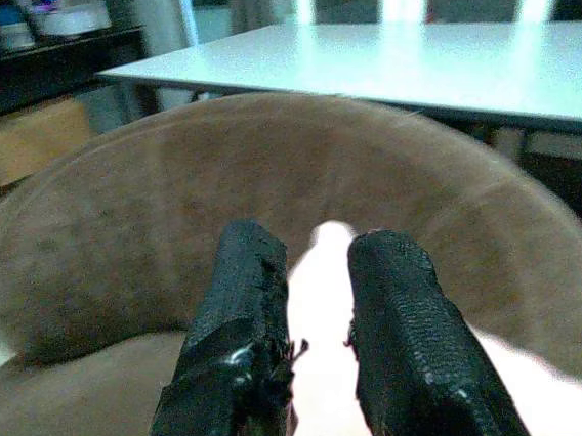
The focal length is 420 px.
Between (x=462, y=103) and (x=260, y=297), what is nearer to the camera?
(x=260, y=297)

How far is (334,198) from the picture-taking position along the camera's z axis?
501 mm

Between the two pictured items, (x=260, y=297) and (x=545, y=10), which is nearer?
(x=260, y=297)

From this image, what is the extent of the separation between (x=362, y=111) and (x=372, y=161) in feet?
0.29

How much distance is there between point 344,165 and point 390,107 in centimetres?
13.1

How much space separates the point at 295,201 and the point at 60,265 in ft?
1.23

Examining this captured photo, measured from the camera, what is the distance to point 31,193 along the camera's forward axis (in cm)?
62.0

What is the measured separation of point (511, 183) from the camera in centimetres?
40.3

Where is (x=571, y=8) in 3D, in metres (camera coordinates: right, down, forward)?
(0.645, -0.482, 0.949)

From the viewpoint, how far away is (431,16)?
109.8 cm

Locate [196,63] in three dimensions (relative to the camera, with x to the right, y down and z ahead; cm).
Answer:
(-21.5, -35.0, 93.2)

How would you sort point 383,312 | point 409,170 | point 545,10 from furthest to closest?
point 545,10 → point 409,170 → point 383,312

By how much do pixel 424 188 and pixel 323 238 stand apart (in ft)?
0.43

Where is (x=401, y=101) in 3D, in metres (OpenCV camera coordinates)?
(0.150, -0.158, 0.563)

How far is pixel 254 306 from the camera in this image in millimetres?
69

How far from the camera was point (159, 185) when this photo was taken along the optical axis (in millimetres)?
627

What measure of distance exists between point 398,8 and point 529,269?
1.01 m

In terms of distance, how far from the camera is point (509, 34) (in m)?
0.87

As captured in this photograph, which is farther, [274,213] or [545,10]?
[545,10]

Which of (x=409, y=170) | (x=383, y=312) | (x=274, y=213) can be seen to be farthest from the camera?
(x=274, y=213)

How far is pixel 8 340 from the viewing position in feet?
2.07

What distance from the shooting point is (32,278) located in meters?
0.61

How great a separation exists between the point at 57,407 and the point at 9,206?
11.96 inches
